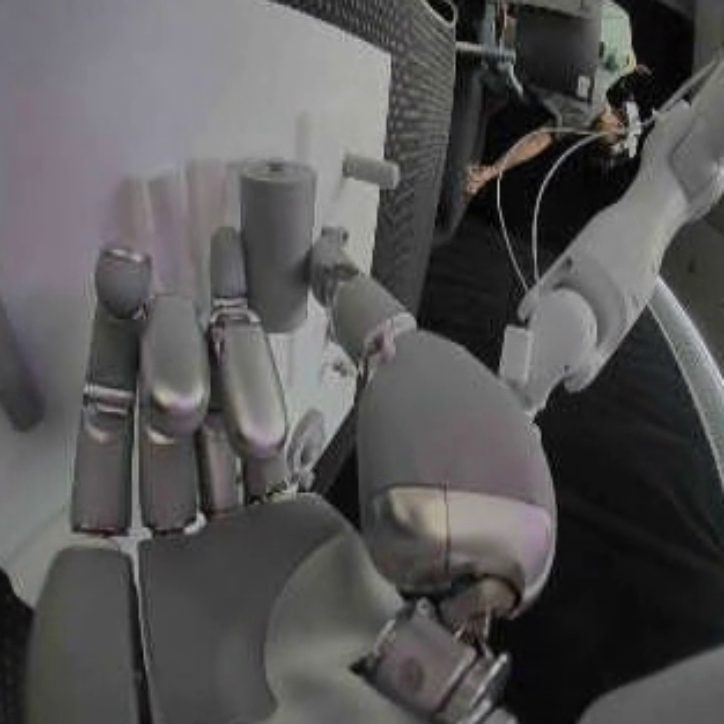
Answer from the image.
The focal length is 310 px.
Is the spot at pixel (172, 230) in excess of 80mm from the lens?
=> Yes
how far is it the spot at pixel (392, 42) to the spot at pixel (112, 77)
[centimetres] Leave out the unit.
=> 28.9
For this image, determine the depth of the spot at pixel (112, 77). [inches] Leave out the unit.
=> 2.6
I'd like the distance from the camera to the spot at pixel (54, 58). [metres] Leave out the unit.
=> 0.044
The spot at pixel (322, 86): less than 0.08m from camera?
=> No
